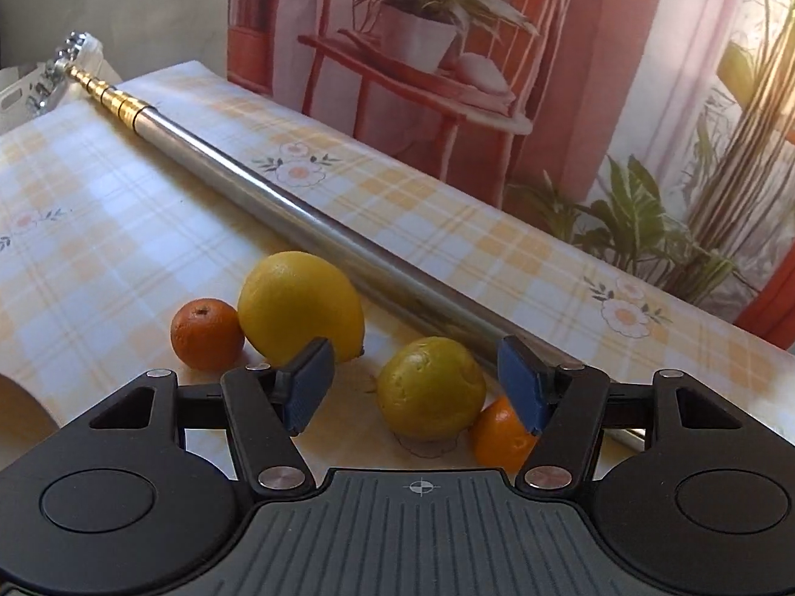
Input: Someone faces the lens and wants the yellow-green fruit at [431, 388]. Starting from the small orange at [206, 331], which way should they reach, their left or right?
Output: left
Input: To have a horizontal scan of the image reach the yellow-green fruit at [431, 388] before the small orange at [206, 331], should it begin at the right or left edge?
Output: right
